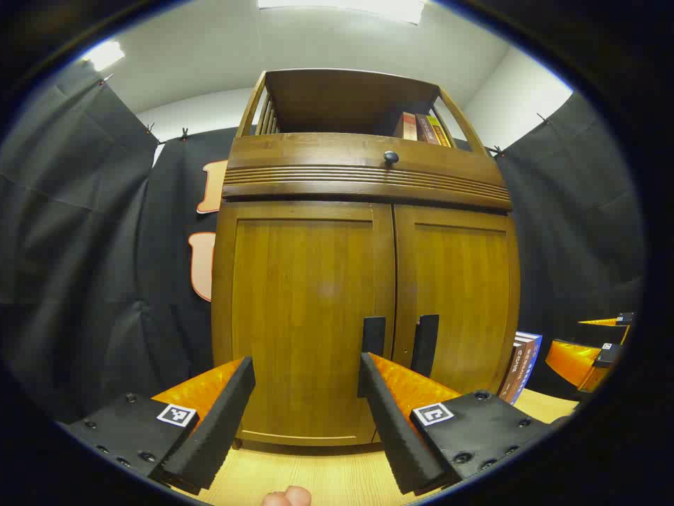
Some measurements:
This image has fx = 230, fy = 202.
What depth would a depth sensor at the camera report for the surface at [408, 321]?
34.5cm

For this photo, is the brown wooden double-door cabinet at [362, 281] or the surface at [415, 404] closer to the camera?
The surface at [415, 404]

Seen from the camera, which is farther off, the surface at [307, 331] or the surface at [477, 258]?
The surface at [477, 258]

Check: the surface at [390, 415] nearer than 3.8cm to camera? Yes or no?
No

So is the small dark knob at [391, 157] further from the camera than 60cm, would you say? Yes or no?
No

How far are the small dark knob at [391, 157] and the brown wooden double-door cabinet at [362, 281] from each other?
25.2cm

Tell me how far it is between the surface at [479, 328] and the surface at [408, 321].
16.4cm

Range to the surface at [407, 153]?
39.2cm

